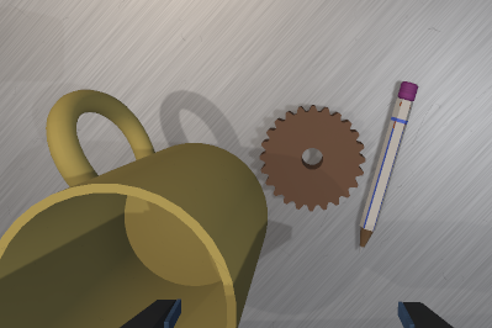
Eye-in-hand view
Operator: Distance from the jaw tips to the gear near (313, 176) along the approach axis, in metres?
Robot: 0.080
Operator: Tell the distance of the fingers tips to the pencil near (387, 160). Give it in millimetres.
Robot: 106
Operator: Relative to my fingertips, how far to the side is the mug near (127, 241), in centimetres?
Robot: 9.1 to the left
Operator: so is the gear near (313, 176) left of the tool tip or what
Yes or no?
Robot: No
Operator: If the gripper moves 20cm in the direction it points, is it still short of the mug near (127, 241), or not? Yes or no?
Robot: No
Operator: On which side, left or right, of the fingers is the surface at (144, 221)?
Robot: left
